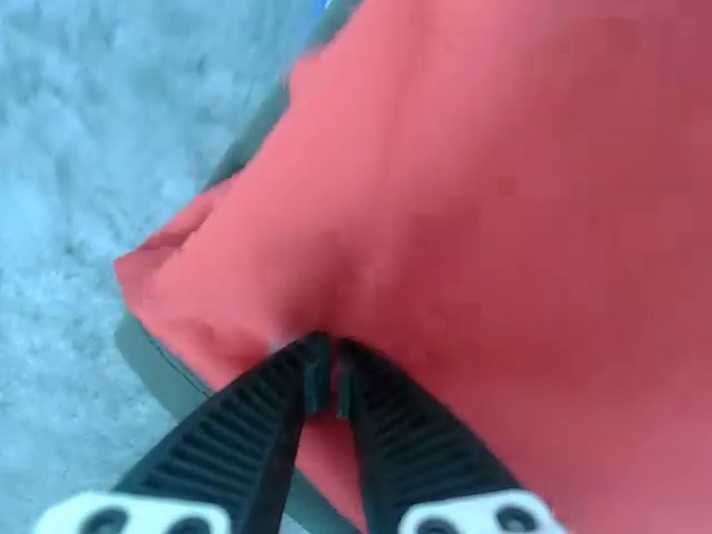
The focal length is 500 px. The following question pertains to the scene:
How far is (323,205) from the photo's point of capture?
144 millimetres

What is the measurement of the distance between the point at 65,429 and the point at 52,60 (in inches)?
5.49

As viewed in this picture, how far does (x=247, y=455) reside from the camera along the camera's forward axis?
88 mm

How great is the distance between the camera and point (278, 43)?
163 millimetres

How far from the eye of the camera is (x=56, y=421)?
20.0 cm

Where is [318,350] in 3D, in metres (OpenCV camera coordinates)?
(-0.012, 0.020, 0.123)

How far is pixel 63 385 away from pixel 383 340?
0.13 meters

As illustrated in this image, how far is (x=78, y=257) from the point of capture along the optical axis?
0.18 meters

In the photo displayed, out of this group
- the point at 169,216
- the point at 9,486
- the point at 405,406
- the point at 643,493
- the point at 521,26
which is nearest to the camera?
the point at 405,406

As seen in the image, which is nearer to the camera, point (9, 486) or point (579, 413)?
point (579, 413)

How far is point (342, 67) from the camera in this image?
0.14m

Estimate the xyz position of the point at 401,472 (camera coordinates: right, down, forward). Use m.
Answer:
(0.006, 0.035, 0.086)

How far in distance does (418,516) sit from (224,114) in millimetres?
140

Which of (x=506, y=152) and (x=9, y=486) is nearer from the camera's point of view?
(x=506, y=152)

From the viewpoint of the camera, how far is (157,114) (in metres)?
0.17

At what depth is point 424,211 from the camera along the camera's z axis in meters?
0.15

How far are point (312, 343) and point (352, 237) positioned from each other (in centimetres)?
3.6

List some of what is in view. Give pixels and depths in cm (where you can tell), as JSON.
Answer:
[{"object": "dark shirt", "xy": [168, 368]}, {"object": "red shirt", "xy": [501, 200], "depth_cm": 14.4}]
